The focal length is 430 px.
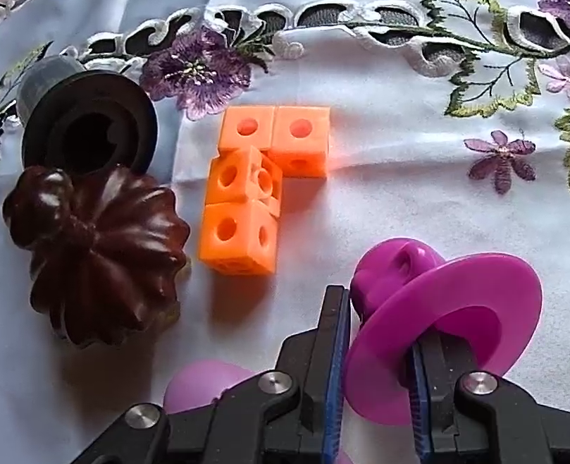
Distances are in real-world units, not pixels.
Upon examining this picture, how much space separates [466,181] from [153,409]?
124 millimetres

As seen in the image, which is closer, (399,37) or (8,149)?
(399,37)

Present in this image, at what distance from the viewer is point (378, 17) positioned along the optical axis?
0.180 m

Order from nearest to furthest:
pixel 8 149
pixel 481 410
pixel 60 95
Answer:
pixel 481 410 → pixel 60 95 → pixel 8 149

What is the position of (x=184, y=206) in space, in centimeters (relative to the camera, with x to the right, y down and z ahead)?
(-3.8, -0.9, 16.1)

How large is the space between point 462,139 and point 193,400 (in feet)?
0.420

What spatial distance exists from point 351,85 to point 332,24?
40 mm

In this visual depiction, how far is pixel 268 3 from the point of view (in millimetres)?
197

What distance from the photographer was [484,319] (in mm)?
95

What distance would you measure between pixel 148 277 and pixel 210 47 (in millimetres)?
120

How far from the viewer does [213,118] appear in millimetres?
174

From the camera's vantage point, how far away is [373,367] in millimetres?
97

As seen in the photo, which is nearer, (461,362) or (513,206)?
(461,362)

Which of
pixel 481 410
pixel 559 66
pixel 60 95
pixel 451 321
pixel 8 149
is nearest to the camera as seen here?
pixel 481 410

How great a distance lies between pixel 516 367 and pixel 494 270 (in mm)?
51

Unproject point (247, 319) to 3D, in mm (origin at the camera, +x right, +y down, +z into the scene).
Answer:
(-13, 29, 142)

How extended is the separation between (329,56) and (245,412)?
0.149 metres

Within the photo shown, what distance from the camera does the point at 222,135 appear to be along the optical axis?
0.486 ft

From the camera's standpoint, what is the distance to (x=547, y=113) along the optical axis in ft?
0.475

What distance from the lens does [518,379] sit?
0.376 ft

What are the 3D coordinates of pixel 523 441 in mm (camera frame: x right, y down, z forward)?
(38, 37, 59)

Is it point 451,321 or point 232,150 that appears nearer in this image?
point 451,321

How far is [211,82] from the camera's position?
0.183 meters
